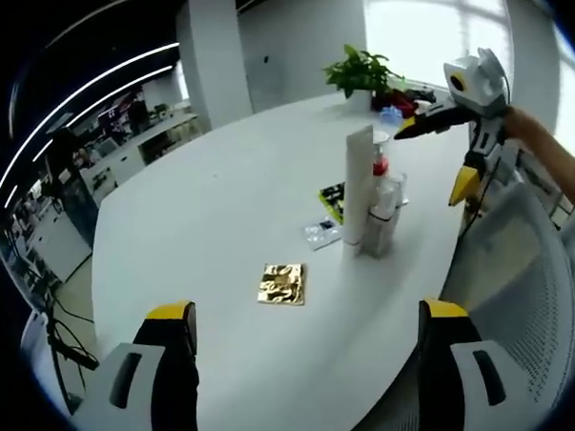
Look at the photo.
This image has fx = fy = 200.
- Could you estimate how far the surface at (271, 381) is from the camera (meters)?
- about 0.173 meters
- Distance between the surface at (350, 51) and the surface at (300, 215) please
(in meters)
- about 0.988 meters
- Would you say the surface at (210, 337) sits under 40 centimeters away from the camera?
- yes
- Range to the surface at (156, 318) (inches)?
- about 2.9 inches
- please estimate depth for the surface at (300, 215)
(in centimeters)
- about 37.7 centimeters
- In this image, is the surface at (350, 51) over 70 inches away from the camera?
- no
